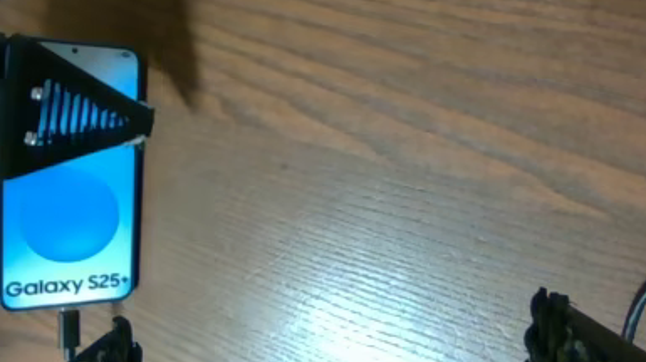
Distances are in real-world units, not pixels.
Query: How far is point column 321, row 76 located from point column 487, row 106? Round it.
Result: 9 centimetres.
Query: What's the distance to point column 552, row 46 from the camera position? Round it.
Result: 25 centimetres.
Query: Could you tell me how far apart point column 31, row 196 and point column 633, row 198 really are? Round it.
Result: 30 centimetres.
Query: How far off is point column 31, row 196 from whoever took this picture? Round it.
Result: 30 centimetres.
